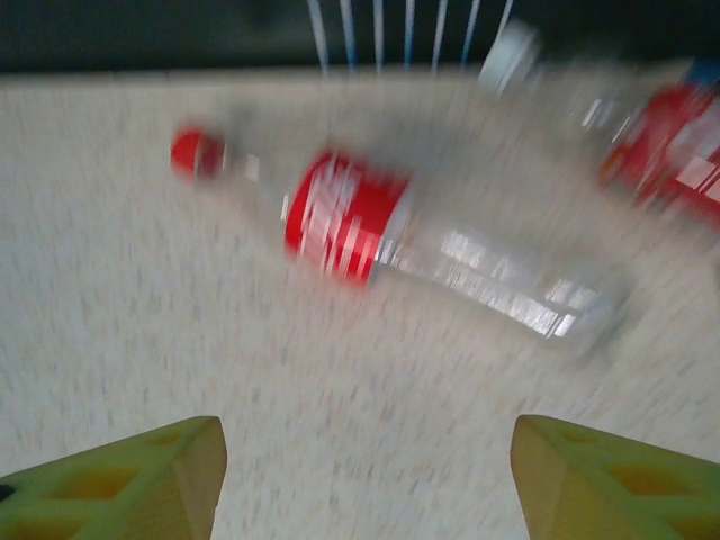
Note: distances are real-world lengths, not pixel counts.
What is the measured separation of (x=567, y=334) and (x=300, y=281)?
0.492 feet

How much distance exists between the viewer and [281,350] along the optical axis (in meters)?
0.25

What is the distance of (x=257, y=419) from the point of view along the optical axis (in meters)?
0.24

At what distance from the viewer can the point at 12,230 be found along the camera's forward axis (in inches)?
10.88

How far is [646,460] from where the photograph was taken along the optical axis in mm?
70

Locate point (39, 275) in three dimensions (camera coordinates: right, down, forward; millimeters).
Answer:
(-198, 0, 268)

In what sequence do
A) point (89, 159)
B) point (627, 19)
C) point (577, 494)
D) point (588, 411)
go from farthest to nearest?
point (89, 159), point (627, 19), point (588, 411), point (577, 494)

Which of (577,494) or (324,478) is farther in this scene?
(324,478)

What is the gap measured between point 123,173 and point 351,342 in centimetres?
18.3

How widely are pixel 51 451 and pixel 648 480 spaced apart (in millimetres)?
286

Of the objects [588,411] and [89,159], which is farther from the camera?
[89,159]

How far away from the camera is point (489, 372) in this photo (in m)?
0.23

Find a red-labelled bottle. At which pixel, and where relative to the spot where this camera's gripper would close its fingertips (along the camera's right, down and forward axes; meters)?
(371, 232), offset (0.003, -0.053, 0.100)

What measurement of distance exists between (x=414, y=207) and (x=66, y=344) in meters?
0.22

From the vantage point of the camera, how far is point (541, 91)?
0.27m

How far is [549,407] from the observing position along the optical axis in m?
0.23

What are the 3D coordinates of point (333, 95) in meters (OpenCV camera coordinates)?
(-0.018, -0.115, 0.282)

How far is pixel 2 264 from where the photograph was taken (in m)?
0.27
